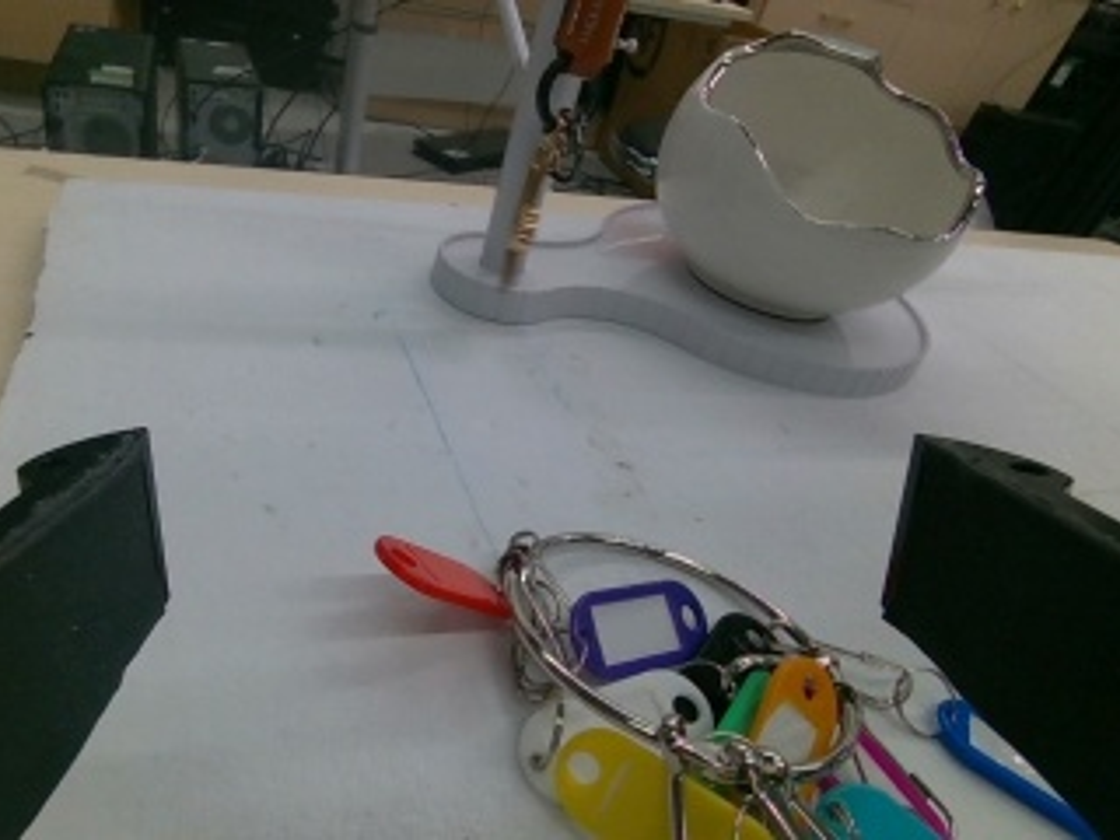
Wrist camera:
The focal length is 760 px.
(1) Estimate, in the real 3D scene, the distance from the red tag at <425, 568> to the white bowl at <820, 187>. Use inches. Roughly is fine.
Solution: 13 inches
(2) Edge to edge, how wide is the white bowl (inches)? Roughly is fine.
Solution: 5 inches
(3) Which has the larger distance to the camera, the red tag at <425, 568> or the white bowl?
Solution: the white bowl
